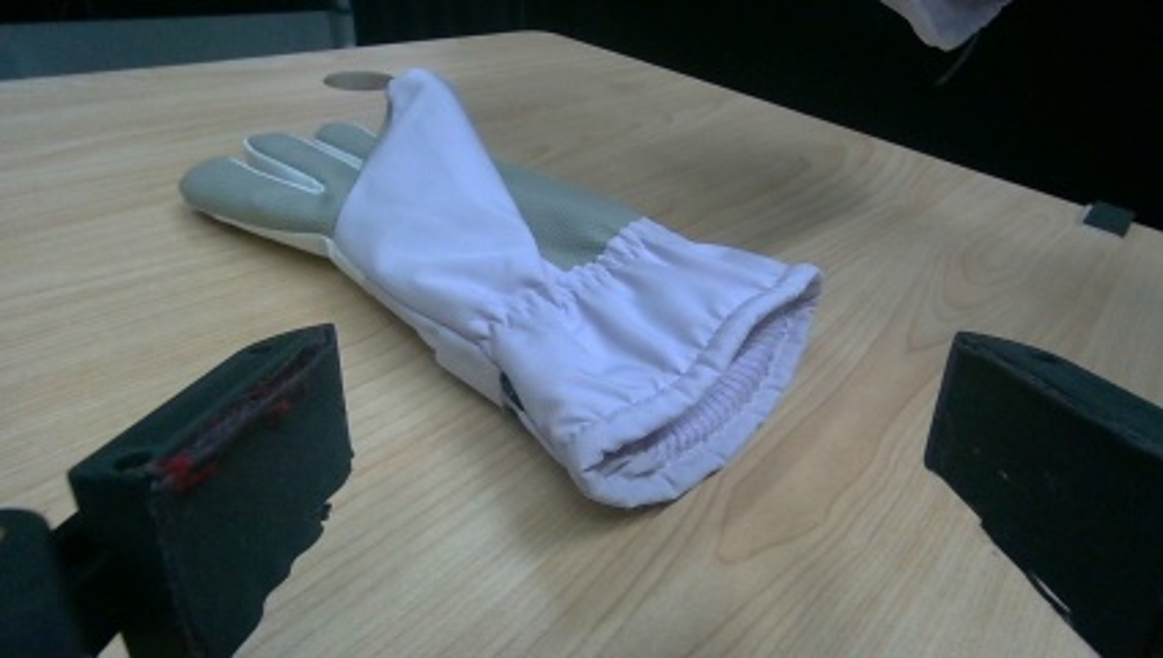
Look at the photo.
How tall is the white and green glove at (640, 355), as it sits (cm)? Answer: approx. 5.5 centimetres
